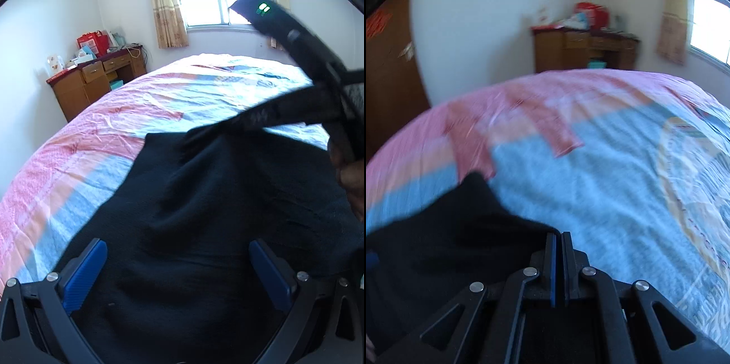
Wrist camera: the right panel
For the spot at pixel (626, 55) and the spot at pixel (479, 164), how much farther from the camera is the first?
Depth difference is 1333 mm.
Looking at this photo, what's the depth of the spot at pixel (584, 200)?
Depth: 130 mm.
From this vantage point, how far off is the spot at pixel (657, 267)?
96 mm from the camera.
Distance of the spot at pixel (625, 68) from the lens?
I'd say 1615 mm.
What's the distance to the spot at pixel (624, 258) from the camera position?
It's 102 mm away.
Estimate, in the real 3D scene, the distance from the spot at pixel (568, 62) to the spot at pixel (624, 258).
Around 1691 mm.
depth of the spot at pixel (568, 62)
It's roughly 1321 mm from the lens.
